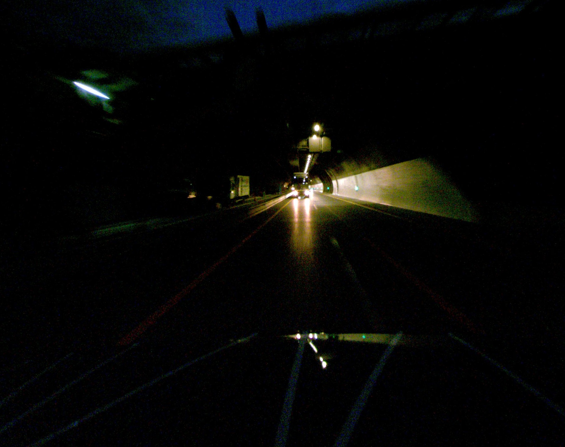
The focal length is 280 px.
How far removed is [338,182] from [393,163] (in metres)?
33.9

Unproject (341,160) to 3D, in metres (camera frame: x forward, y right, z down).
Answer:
(36.25, 7.81, -8.23)

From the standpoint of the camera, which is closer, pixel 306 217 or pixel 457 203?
pixel 457 203

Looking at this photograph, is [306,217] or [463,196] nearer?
[463,196]

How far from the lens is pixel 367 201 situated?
26.4m

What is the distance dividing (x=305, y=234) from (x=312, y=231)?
0.71 m

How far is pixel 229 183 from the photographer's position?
1064 inches

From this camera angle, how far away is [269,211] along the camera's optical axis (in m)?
20.5

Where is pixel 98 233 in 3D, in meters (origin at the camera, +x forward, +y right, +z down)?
(12.49, -7.58, 0.39)

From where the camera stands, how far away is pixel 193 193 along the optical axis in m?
18.8

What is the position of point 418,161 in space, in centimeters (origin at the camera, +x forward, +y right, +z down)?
(1467, 744, -334)

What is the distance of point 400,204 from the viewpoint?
18193mm

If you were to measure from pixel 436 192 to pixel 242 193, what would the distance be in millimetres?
21334

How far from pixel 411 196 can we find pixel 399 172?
2.55 m

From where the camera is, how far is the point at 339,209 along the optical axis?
20385 mm

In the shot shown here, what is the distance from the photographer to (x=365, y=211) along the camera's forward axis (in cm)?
1752

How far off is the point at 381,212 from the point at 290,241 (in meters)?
9.64

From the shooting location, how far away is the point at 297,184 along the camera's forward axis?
4413 centimetres

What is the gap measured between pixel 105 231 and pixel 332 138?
21545 millimetres

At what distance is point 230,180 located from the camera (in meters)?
27.4
